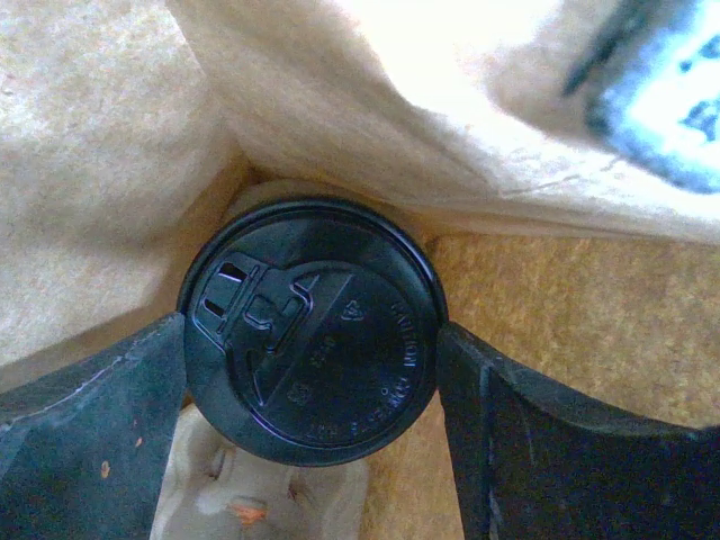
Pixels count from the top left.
1. distance the cup near (308, 293) and the surface at (557, 395)
(in millimeters) Number only.
74
2. How far back is the cup near (308, 293) relative to the surface at (557, 395), as seen by the camera in millimeters? Number only.
52
3. The surface at (531, 253) is how far from the camera in millimeters? Number only.
157
4. The surface at (326, 412) and the surface at (685, 263): which is further from the camera?
surface at (326, 412)
5. what depth is the surface at (663, 372) at
(in millimeters) Number only.
110
6. Straight-line distance, the surface at (77, 350) to the surface at (546, 333) in millimeters? Number only.
135
7. For this image, determine the depth of the surface at (77, 350). (in millimeters) Number only.
131
